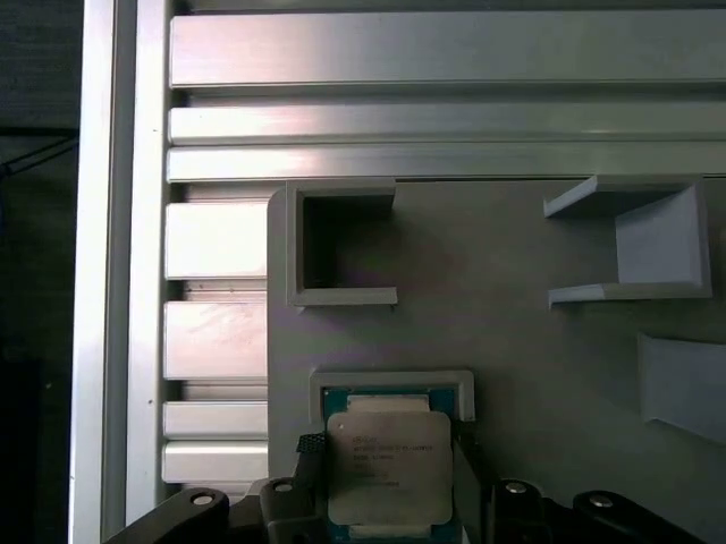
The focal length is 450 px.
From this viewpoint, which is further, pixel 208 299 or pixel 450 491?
pixel 208 299

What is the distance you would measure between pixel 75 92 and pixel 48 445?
833 mm

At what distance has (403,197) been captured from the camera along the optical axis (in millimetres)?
177

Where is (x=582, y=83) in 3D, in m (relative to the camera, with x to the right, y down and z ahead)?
(0.091, -0.080, 0.184)

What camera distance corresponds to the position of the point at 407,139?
18.5 centimetres

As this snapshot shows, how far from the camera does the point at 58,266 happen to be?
104.1 cm

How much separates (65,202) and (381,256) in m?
1.139

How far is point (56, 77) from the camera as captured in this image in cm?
107.9

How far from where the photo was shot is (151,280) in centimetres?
18.2

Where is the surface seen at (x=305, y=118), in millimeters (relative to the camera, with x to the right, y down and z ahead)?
(-23, -65, 185)

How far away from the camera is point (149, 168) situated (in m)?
0.185

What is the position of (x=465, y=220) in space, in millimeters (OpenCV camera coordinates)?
(41, -22, 175)

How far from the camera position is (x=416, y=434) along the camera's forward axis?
6.07 inches

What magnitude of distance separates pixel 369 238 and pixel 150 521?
116 millimetres

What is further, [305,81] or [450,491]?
[305,81]

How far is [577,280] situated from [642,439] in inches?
2.54

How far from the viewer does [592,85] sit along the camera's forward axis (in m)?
0.184

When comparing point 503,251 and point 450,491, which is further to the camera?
point 503,251

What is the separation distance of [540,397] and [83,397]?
0.180 metres

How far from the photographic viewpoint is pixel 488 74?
0.185 metres

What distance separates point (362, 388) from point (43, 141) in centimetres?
111.3
